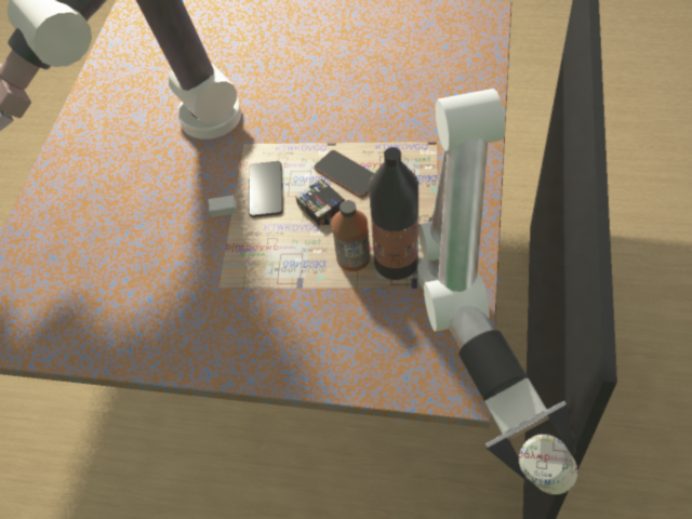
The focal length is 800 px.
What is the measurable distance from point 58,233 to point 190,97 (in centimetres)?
40.2

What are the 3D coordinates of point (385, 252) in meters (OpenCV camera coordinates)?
(0.074, -0.013, 1.491)

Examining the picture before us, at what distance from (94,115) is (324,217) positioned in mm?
658

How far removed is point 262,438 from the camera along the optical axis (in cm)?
237.6

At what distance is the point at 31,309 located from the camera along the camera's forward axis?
157.8cm

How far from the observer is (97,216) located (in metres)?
1.71

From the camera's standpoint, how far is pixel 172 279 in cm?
159.7

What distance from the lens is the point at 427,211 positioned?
165.1 centimetres

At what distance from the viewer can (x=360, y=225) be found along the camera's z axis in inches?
58.50

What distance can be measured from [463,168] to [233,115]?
86.8cm

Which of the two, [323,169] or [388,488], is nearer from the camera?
[323,169]

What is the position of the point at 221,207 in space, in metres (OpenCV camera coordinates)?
(-0.261, -0.110, 1.669)

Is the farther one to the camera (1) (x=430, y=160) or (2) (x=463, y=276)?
(1) (x=430, y=160)

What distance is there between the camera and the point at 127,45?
2033mm

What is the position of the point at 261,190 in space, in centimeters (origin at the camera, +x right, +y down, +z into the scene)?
(-18.1, -14.7, 170.5)

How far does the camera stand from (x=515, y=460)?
3.379 ft

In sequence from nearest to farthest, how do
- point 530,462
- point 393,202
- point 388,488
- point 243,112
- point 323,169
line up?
point 530,462 → point 393,202 → point 323,169 → point 243,112 → point 388,488

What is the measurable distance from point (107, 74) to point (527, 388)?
139.0 centimetres

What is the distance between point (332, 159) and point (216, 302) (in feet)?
1.37

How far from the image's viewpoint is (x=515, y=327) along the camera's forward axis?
2.54 meters

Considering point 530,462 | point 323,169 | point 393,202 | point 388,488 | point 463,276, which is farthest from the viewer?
point 388,488

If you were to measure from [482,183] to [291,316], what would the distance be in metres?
0.57

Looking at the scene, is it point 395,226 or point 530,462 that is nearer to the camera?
point 530,462
